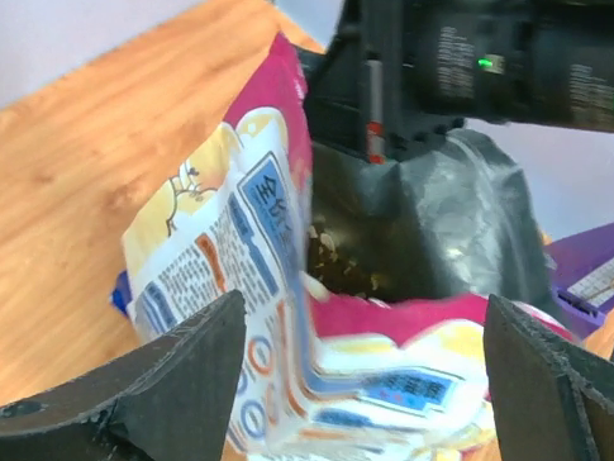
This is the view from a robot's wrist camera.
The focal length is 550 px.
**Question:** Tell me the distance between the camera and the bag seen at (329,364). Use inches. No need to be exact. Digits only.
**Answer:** 10

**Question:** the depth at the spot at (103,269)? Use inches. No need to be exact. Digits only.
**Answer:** 21

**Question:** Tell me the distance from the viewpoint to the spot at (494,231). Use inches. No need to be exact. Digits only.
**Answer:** 12

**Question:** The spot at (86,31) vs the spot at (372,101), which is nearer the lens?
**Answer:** spot at (372,101)

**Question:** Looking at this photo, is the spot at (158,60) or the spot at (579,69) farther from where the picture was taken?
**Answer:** spot at (158,60)

